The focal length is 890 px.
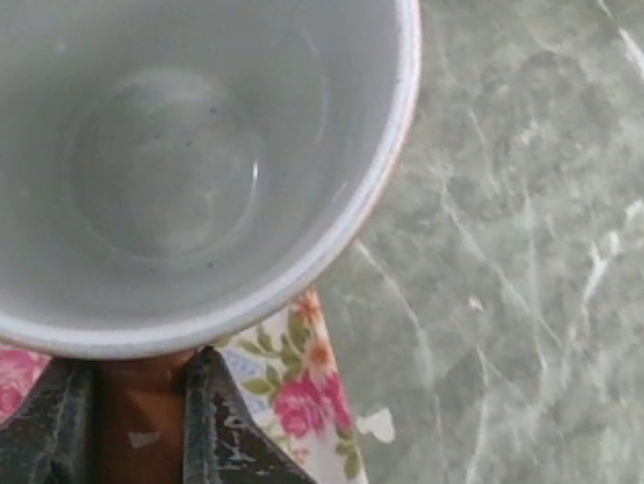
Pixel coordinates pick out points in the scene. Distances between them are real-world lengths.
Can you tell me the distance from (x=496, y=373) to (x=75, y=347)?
22.4cm

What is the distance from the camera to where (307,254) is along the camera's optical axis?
4.40 inches

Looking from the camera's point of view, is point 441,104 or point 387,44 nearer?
point 387,44

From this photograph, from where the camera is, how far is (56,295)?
0.435 feet

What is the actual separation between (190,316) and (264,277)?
1.1 centimetres

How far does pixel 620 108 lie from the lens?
34.0 centimetres

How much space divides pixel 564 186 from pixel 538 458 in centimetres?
9.5

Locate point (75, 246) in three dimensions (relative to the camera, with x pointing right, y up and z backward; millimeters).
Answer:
(-47, -1, -164)

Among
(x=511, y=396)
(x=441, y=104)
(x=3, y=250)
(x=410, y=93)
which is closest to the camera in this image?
(x=410, y=93)

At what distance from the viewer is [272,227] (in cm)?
15.9

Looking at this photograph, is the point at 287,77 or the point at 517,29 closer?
the point at 287,77

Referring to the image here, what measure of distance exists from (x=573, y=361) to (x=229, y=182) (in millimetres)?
179

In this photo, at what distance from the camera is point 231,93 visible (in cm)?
17.0

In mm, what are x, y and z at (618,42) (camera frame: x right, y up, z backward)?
(107, 73, -347)

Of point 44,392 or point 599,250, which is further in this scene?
point 599,250

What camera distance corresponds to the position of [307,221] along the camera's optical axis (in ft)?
0.45

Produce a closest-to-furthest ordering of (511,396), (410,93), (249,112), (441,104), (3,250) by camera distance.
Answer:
(410,93)
(3,250)
(249,112)
(511,396)
(441,104)

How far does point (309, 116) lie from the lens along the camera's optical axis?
0.499ft

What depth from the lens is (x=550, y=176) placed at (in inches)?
12.99

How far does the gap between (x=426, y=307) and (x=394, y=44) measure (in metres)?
0.20

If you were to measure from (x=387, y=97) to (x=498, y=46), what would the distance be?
236 mm

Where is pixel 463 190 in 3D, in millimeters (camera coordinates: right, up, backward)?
(48, 18, -324)

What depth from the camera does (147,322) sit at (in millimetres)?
113
